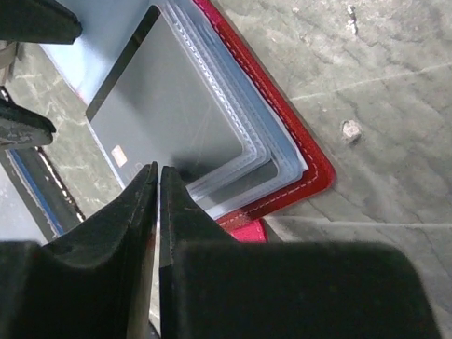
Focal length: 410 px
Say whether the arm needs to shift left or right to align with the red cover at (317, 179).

right

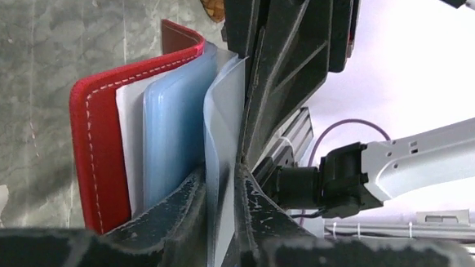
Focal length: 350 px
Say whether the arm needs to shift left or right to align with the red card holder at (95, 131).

left

